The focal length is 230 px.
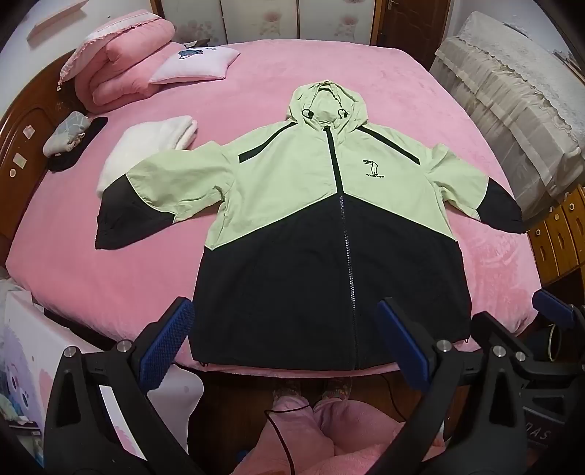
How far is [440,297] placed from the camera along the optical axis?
16.77 inches

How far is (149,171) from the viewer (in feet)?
1.84

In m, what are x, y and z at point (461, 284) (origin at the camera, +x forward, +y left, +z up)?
(0.441, -0.448, -0.125)

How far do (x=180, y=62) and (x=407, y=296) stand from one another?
172.0 centimetres

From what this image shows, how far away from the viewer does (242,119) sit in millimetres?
773

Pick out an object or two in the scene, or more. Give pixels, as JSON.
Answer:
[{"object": "pink bed", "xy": [110, 263]}, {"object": "zipped pale-green-and-black hooded jacket", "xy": [314, 219]}]

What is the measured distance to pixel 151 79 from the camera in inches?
39.59

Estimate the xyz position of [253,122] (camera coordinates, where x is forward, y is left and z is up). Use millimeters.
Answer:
(758, 128, 425)

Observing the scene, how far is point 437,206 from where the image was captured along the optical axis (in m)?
0.55

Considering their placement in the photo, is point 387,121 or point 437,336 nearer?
point 437,336

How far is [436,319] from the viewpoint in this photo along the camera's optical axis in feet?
1.34

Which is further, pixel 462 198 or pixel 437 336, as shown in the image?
pixel 462 198

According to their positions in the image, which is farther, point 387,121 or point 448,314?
point 387,121

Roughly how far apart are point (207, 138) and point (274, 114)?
272 mm

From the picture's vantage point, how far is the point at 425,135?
0.71 metres

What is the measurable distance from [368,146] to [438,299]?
50.9cm

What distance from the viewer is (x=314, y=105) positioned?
2.466ft

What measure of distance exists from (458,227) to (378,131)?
0.42m
